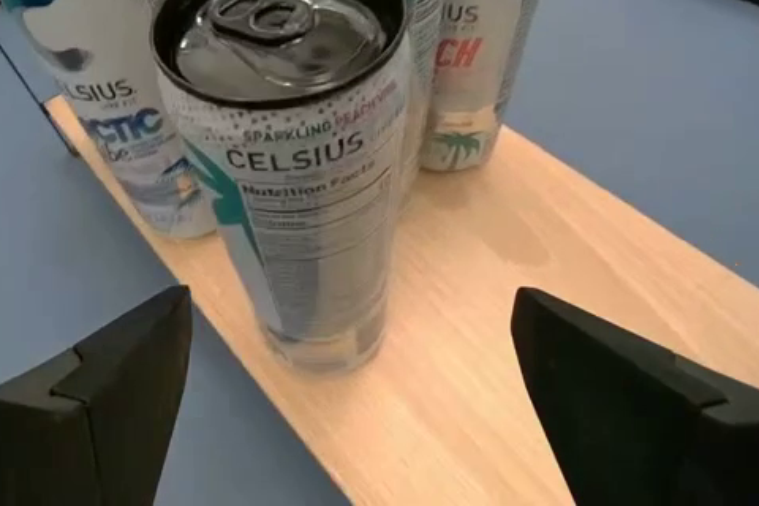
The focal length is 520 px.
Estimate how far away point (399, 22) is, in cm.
10.9
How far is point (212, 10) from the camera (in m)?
0.12
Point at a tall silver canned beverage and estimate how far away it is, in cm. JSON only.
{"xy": [282, 46], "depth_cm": 10.6}
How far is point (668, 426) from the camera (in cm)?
6.6
